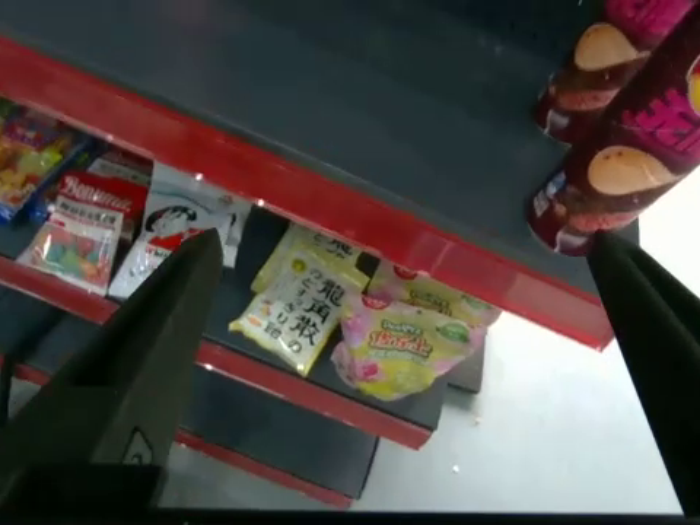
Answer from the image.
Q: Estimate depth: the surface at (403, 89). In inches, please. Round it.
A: ~16 in
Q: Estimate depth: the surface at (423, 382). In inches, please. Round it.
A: ~26 in
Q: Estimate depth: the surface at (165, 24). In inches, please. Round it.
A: ~15 in
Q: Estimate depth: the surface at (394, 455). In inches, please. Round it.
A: ~44 in
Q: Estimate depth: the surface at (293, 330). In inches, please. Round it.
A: ~27 in
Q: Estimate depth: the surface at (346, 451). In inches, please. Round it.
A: ~41 in
